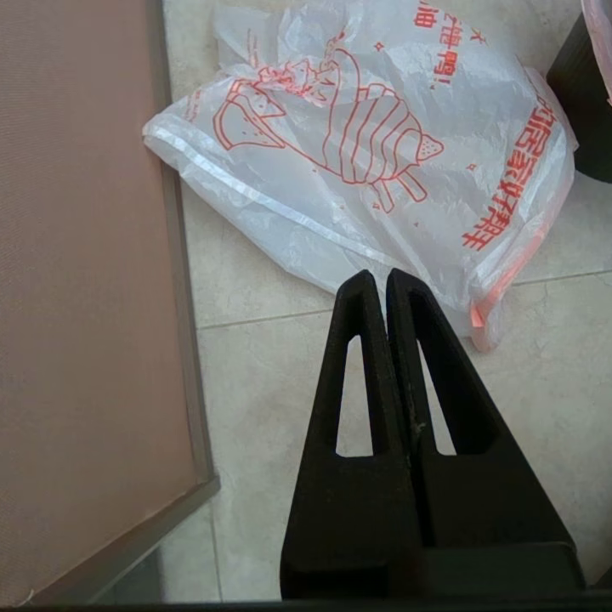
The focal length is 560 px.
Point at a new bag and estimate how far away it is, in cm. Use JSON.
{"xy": [371, 161], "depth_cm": 62.6}
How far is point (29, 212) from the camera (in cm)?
36.5
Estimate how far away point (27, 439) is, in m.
0.338
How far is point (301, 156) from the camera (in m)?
0.638
